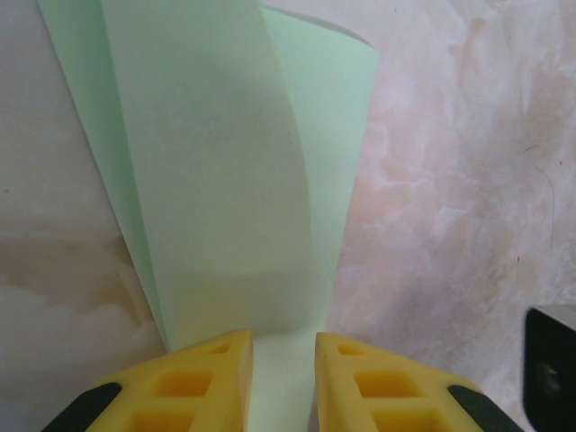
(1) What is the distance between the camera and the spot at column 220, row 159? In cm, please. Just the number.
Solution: 7.5
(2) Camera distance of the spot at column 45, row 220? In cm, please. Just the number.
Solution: 6.2
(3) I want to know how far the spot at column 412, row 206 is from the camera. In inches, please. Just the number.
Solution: 4.8
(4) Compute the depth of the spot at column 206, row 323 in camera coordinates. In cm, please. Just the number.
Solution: 8.6
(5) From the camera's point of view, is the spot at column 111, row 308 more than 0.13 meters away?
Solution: No.
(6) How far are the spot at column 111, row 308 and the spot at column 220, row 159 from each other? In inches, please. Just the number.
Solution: 1.5
